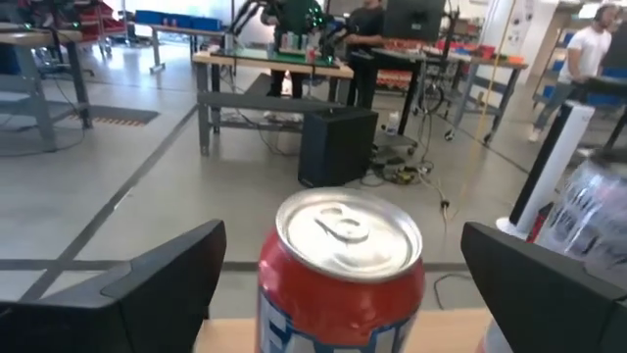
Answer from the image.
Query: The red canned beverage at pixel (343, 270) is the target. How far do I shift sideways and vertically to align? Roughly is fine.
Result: About 1 mm left and 7 mm down.
